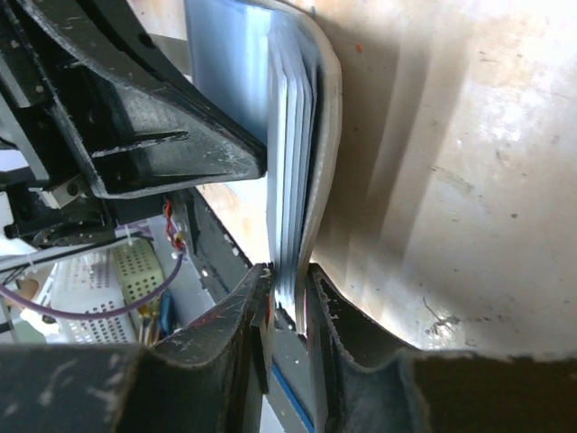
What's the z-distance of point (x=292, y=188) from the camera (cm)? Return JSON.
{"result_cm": 12.8}

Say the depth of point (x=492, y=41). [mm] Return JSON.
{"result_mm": 79}

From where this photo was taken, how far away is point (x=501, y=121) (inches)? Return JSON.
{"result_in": 3.2}

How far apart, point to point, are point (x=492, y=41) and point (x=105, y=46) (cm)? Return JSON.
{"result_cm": 15.0}

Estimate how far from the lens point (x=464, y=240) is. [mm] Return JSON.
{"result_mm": 100}

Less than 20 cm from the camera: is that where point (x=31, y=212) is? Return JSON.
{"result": false}

